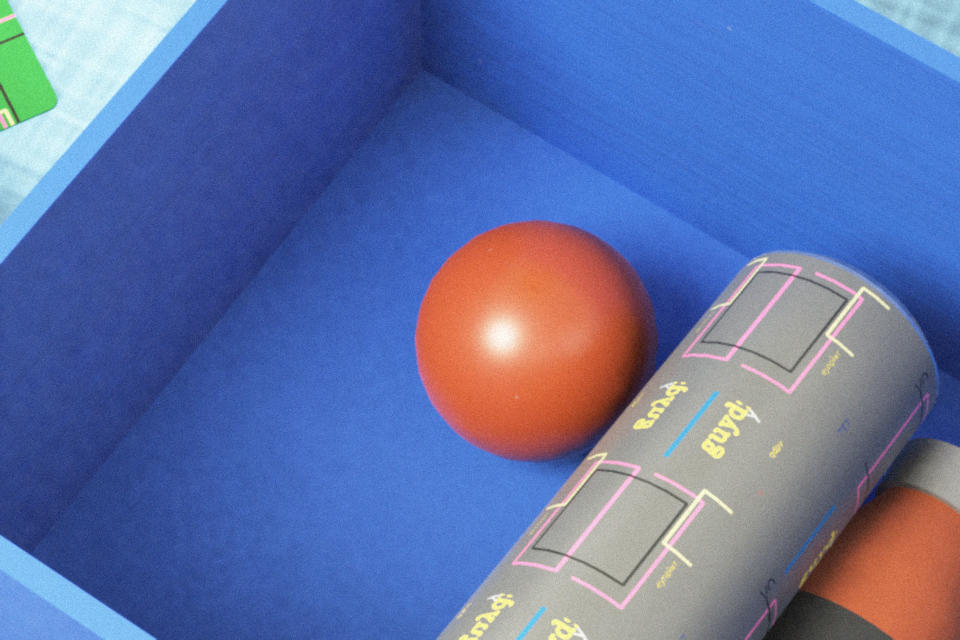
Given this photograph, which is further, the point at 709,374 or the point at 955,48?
the point at 955,48

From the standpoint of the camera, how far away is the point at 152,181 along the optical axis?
552 mm

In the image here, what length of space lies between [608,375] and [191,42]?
0.12 metres

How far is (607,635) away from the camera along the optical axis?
0.50 metres

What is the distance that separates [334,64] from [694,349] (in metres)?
0.12

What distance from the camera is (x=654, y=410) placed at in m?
0.54

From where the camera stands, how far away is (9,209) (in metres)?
0.65

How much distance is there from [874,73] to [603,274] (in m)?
0.08

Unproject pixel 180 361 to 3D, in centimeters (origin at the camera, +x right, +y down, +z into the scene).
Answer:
(-7.3, 1.0, 62.4)

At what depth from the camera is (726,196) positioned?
0.62m

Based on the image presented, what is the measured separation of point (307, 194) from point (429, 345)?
7.3 cm

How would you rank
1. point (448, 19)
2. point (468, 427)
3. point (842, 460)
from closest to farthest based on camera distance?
1. point (842, 460)
2. point (468, 427)
3. point (448, 19)

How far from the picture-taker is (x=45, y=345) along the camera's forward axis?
548 millimetres

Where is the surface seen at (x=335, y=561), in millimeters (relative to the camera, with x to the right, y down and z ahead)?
(-34, 57, 605)

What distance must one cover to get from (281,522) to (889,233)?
0.520 ft

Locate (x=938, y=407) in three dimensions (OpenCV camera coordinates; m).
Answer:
(0.112, 0.021, 0.623)

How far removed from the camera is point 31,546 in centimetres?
60.3

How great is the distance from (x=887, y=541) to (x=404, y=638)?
115mm

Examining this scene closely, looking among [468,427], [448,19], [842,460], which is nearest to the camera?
[842,460]

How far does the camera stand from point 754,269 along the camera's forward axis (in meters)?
0.57

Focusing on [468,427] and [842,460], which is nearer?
[842,460]

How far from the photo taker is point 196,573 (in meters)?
0.60

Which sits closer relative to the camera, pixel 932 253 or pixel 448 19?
pixel 932 253
